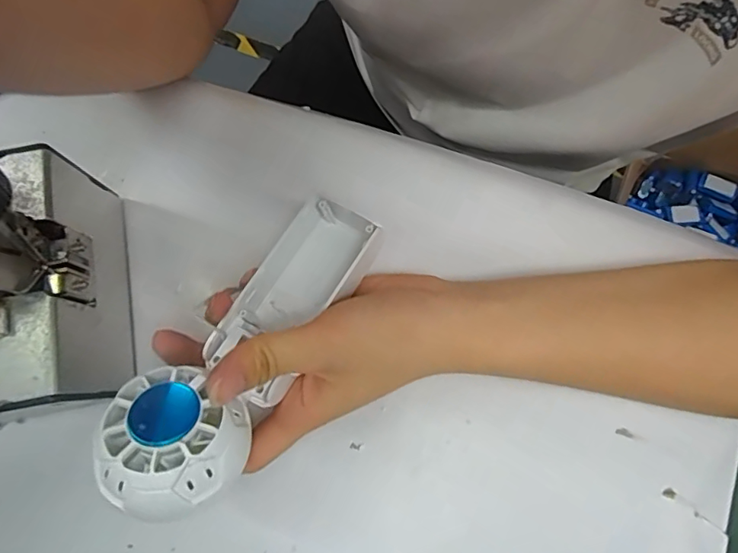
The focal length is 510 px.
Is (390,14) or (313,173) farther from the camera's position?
(313,173)

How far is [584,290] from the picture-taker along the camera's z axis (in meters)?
0.26

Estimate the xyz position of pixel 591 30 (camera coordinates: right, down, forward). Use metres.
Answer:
(0.110, -0.123, 0.244)

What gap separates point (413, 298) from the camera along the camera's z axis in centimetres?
25.2

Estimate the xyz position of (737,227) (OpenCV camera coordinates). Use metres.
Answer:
(0.683, -0.092, 0.918)

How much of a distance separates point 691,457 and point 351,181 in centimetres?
26.2

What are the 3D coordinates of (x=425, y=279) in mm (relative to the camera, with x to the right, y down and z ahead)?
(31, 1, 275)

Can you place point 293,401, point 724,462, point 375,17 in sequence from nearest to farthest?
1. point 293,401
2. point 724,462
3. point 375,17

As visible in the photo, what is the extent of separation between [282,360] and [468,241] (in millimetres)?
149

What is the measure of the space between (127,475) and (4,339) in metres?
0.09

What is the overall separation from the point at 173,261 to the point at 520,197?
22.6 centimetres

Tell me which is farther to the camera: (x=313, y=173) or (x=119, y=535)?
(x=313, y=173)

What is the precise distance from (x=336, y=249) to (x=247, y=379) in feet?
0.32

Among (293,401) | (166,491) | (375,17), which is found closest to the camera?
(166,491)

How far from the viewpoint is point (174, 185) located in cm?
33.4

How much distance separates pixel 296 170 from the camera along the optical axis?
1.126ft

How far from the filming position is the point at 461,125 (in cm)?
43.0

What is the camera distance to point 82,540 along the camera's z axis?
11.52 inches

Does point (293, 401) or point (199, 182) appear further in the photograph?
point (199, 182)

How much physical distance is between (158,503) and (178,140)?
22.5cm

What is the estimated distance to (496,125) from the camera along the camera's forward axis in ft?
1.31

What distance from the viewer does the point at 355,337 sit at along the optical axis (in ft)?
0.78

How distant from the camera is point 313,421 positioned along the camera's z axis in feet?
0.84
